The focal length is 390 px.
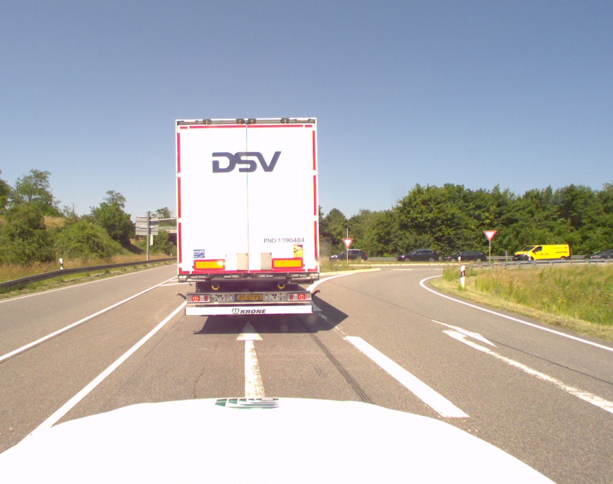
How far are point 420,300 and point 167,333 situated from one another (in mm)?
8596

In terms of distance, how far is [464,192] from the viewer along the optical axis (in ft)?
188

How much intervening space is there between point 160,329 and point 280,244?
2.92 meters

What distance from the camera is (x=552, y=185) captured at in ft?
198

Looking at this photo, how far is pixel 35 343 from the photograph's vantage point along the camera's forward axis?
19.8 feet

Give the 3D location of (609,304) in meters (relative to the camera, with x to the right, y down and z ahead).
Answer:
(7.36, 1.56, 11.11)

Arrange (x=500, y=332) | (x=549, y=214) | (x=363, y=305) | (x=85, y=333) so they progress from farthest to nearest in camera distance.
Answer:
(x=549, y=214)
(x=363, y=305)
(x=500, y=332)
(x=85, y=333)

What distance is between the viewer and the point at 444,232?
5420 cm

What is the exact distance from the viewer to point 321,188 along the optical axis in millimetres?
7254

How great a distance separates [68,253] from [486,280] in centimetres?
3064

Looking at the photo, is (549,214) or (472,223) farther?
(549,214)

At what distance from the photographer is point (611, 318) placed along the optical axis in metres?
10.8

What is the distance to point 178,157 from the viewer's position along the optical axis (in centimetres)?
683

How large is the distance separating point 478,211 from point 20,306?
2172 inches

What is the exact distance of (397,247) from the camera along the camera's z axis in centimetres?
5729

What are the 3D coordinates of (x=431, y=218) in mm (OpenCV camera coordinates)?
(15440, -2979, 53660)

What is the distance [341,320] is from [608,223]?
61110 mm

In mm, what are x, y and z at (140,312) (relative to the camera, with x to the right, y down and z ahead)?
(-4385, 1808, 9588)

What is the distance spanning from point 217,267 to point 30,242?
25042 millimetres

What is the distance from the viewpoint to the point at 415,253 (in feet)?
151

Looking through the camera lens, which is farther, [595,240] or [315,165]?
[595,240]

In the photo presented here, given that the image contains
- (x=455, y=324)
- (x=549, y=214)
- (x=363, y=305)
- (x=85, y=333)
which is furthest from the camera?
(x=549, y=214)

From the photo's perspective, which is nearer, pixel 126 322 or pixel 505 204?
pixel 126 322
